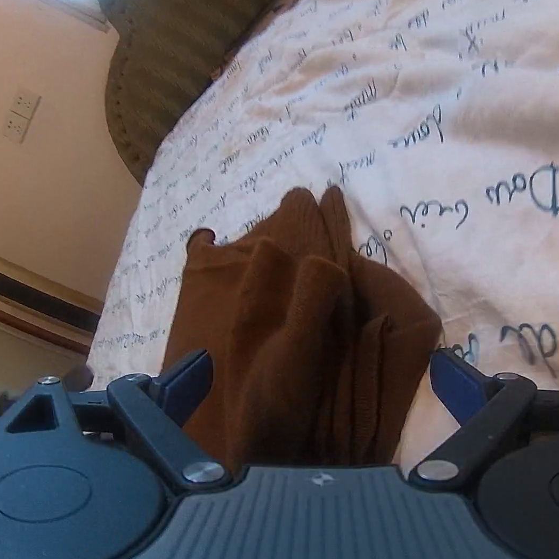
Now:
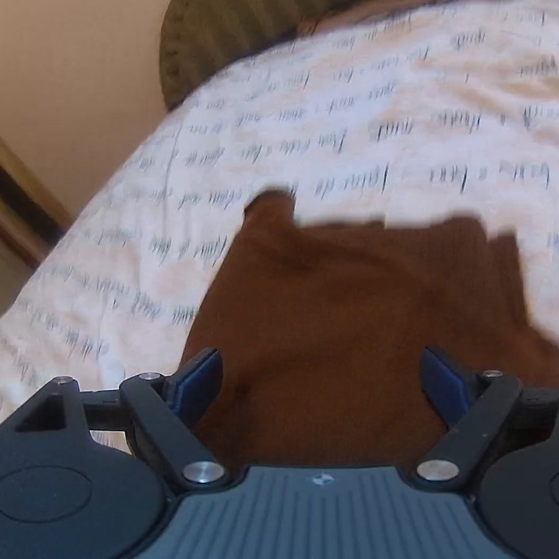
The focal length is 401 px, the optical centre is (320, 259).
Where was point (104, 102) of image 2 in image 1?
[94, 206]
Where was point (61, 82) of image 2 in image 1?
[54, 206]
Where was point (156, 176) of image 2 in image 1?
[133, 252]
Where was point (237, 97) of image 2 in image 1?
[166, 170]
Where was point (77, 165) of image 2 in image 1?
[96, 263]
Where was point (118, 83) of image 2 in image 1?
[98, 187]
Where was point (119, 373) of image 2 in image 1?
hidden
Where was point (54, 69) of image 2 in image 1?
[43, 199]
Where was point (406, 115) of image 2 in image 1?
[236, 145]
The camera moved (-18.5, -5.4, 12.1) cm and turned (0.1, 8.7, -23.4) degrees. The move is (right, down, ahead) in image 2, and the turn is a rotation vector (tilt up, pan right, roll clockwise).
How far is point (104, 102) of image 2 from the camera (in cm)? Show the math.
Same point in image 1: (94, 206)
Lens distortion: too large to triangulate
Depth by eye ≈ 94.0 cm
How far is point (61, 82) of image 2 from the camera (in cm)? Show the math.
Same point in image 1: (54, 206)
Lens distortion: too large to triangulate
Depth by eye ≈ 86.2 cm
